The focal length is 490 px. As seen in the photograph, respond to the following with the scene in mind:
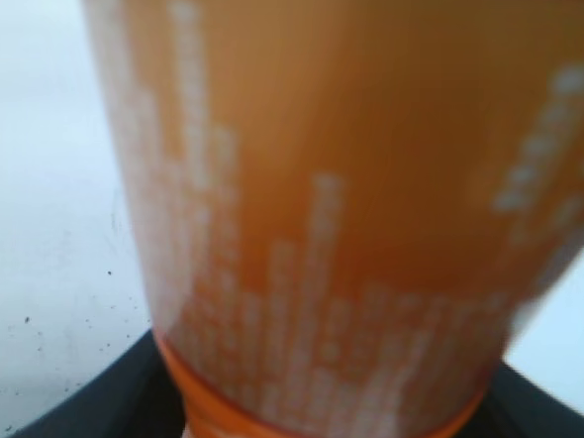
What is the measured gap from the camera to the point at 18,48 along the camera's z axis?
291 millimetres

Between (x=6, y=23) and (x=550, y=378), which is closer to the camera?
(x=550, y=378)

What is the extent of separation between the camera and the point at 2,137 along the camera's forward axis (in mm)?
235

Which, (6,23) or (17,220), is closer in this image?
(17,220)

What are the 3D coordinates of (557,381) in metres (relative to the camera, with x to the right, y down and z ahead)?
(0.110, 0.067, 0.206)

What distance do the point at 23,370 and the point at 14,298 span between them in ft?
0.10

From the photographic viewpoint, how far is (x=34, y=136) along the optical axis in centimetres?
23.7

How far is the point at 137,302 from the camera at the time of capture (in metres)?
0.18

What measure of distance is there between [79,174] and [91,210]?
2.4 cm

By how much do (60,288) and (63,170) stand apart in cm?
6.6

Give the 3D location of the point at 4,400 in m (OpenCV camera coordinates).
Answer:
(-0.089, 0.056, 0.154)

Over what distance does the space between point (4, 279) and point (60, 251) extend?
0.02 meters

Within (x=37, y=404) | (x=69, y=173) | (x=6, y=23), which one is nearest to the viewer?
(x=37, y=404)

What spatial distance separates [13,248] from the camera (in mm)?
192

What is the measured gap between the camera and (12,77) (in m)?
0.27

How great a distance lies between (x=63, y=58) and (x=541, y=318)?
11.44 inches

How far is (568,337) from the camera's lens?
220 millimetres

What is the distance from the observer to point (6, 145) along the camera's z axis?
23.1 centimetres

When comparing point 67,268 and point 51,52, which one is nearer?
point 67,268

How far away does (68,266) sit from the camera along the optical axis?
0.616 ft

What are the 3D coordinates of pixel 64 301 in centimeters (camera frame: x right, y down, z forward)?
(-8.1, 3.0, 17.8)

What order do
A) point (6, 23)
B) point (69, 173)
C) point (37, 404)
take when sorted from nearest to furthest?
point (37, 404) < point (69, 173) < point (6, 23)
